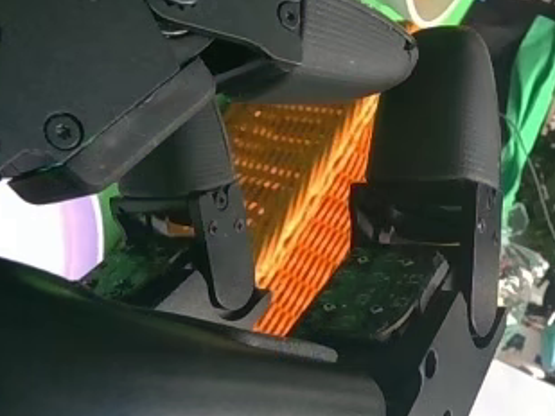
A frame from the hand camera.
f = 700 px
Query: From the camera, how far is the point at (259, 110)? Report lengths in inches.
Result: 15.9 inches
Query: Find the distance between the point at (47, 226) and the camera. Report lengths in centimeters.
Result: 29.6 centimeters
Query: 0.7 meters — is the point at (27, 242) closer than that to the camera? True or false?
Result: true
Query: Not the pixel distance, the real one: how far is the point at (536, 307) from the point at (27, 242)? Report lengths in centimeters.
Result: 110.5 centimeters
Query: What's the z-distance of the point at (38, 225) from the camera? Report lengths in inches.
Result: 11.5 inches
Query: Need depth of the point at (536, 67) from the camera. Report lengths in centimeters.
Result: 115.1 centimeters
